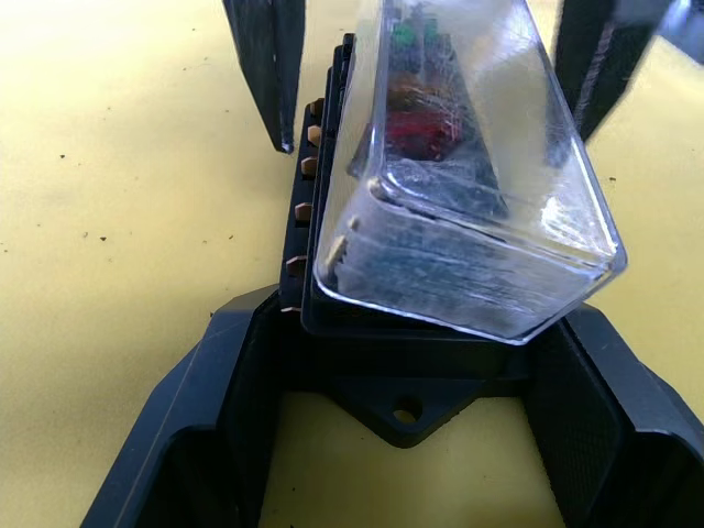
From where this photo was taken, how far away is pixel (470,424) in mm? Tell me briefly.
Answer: Looks like 87 mm.
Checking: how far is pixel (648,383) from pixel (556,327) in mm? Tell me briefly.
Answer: About 16 mm apart.
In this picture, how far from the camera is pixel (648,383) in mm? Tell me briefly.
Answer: Roughly 62 mm.
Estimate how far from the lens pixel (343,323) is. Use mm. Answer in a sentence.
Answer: It's 73 mm away.
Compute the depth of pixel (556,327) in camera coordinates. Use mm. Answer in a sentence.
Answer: It's about 74 mm away.
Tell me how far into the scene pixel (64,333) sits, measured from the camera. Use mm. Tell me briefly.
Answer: Roughly 96 mm.
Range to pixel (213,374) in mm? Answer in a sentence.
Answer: The depth is 63 mm.
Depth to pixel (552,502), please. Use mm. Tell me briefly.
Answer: Somewhere near 79 mm.
